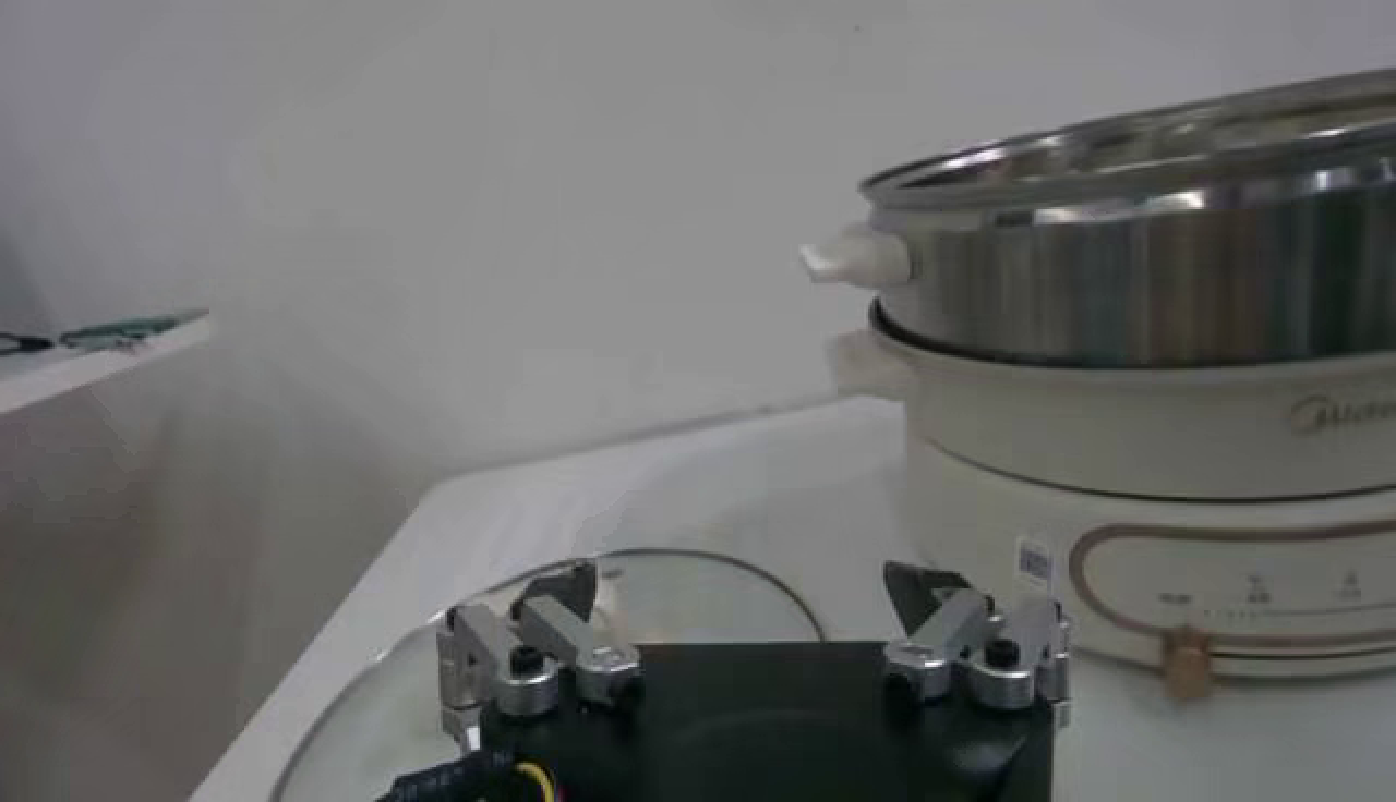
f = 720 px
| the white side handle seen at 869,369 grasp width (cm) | 3.2 |
